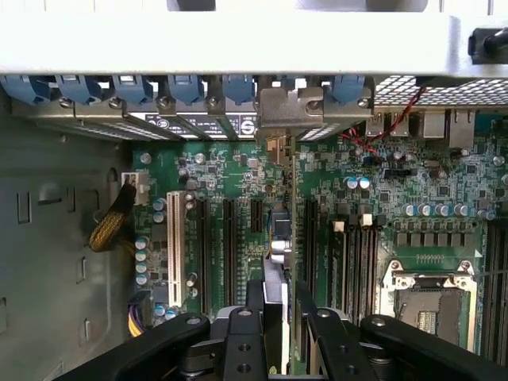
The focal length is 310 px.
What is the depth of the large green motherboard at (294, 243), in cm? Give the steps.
Actual span ~ 26.5 cm
Edges: (147, 247), (486, 239)
Span in the image = sqrt((486 - 147)**2 + (247 - 239)**2) = 339 px
Distance from the camera = focal length * actual span / span in the image = 310 * 26.5 / 339 = 24.2 cm
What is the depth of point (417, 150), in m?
0.24
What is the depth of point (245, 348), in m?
0.09
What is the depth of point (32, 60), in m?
0.08
